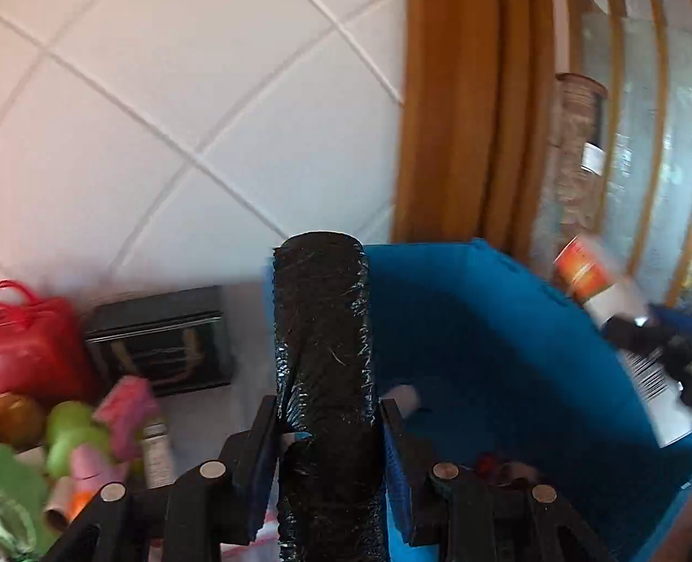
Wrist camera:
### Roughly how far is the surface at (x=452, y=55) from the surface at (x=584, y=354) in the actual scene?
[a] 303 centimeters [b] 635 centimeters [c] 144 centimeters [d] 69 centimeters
[d] 69 centimeters

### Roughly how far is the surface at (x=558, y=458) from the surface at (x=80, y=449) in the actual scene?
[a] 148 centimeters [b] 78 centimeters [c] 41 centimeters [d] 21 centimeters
[b] 78 centimeters

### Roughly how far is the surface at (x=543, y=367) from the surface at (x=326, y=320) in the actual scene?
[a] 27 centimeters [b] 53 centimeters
[b] 53 centimeters

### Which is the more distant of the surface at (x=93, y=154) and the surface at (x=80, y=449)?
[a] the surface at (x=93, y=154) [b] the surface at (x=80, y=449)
[a] the surface at (x=93, y=154)

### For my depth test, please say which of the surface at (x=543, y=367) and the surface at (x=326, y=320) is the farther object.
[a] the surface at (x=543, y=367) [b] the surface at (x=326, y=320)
[a] the surface at (x=543, y=367)

